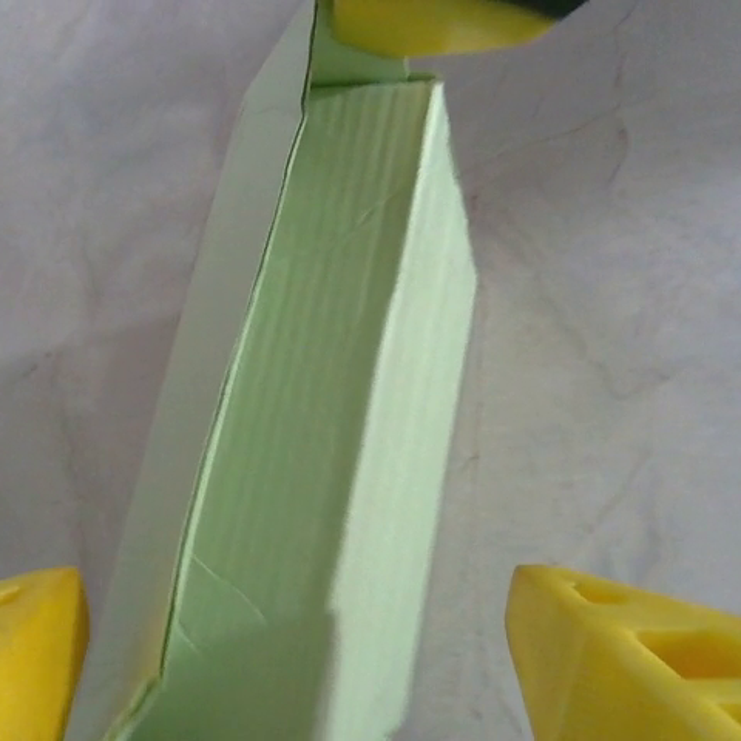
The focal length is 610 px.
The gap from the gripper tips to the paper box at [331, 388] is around 4 cm.
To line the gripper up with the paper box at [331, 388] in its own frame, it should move 1 cm right and 2 cm up.
